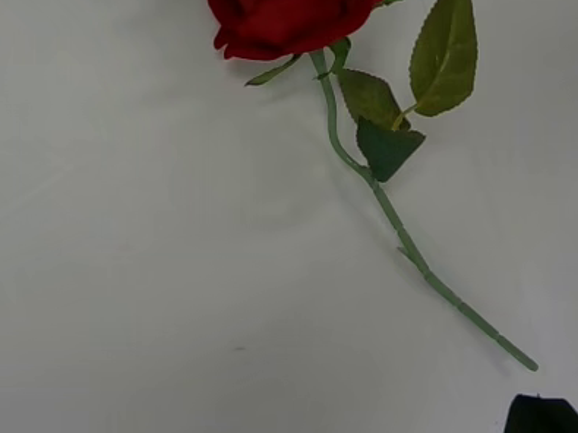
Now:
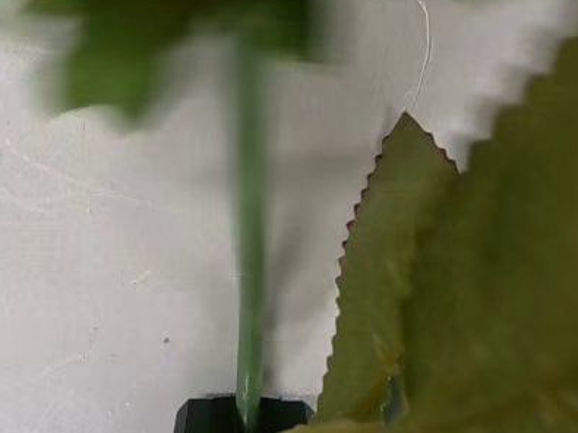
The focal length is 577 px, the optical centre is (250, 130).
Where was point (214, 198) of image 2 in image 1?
[301, 107]
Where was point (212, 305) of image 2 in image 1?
[306, 142]
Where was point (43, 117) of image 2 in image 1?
[246, 91]
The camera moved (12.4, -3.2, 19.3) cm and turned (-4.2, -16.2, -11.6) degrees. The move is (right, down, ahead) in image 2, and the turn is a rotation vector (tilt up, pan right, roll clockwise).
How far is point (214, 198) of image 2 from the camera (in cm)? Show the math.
Match in image 1: (301, 107)
Lens distortion: small
With the camera's turn undone = (301, 107) rotated by (4.2, 16.2, 11.6) degrees = (483, 90)
Parallax in x = 483 - 214 = 269 px
Pixels from centre = 483 - 250 = 233 px
Depth = (focal length * move right - pixels from centre * move ahead) / parallax = (577 * 12.4 - 233 * 19.3) / 269 = (7154.8 - 4496.9) / 269 = 2657.9 / 269 = 9.9 cm
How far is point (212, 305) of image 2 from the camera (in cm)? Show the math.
Match in image 1: (306, 142)
Lens distortion: small
With the camera's turn undone = (306, 142) rotated by (4.2, 16.2, 11.6) degrees = (480, 128)
Parallax in x = 480 - 212 = 268 px
Pixels from centre = 480 - 250 = 230 px
Depth = (focal length * move right - pixels from centre * move ahead) / parallax = (577 * 12.4 - 230 * 19.3) / 268 = (7154.8 - 4439) / 268 = 2715.8 / 268 = 10.1 cm
